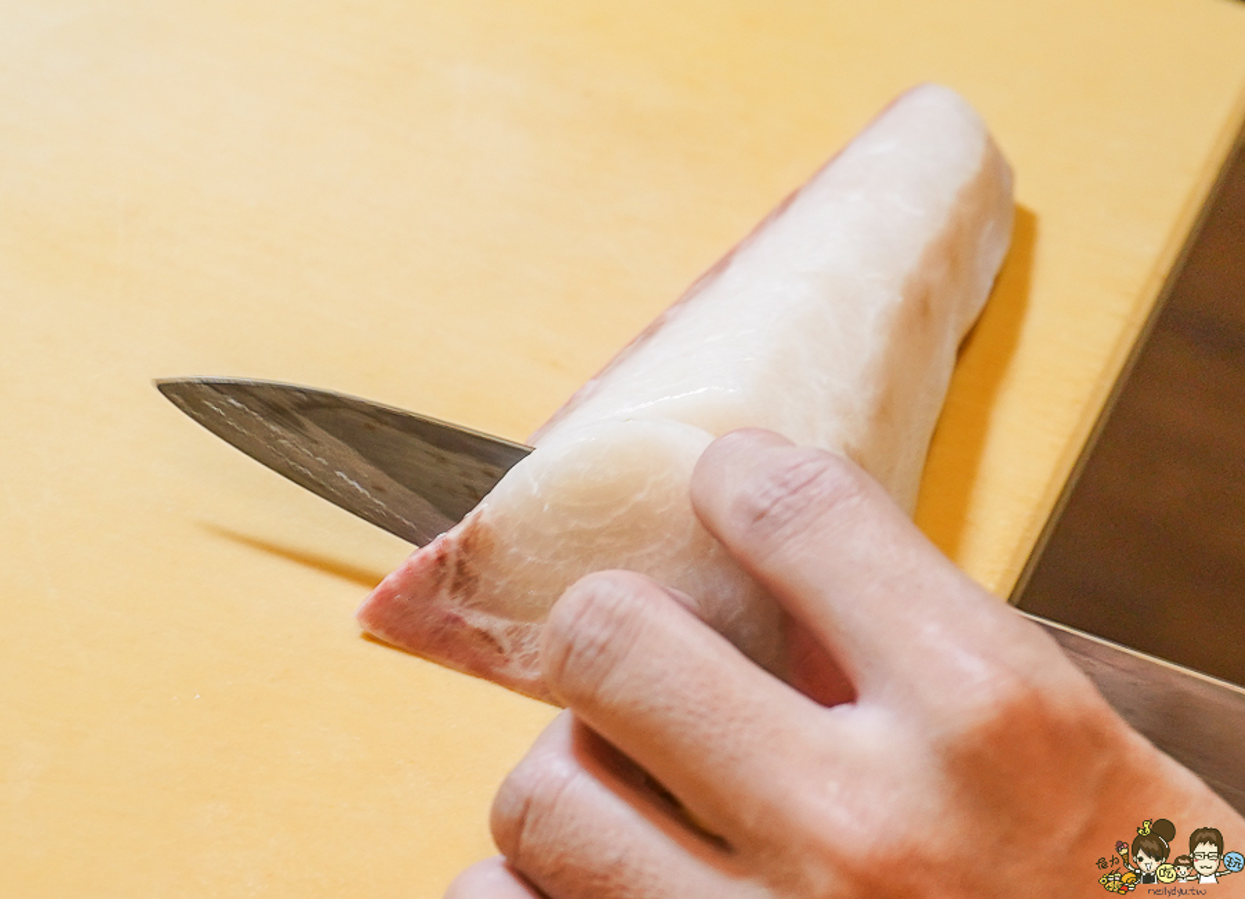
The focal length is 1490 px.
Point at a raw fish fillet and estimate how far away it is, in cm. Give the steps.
Position in the image: (729, 367)
Opposite edges: (436, 660), (1006, 162)
Size in the image = sqrt((1006 - 436)**2 + (660 - 162)**2) = 757 px
Physical size ~ 17.0 cm
Distance = focal length * physical size / size in the image = 1490 * 17.0 / 757 = 33.5 cm
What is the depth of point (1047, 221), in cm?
43.4
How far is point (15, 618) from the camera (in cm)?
32.3
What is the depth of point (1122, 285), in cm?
41.6
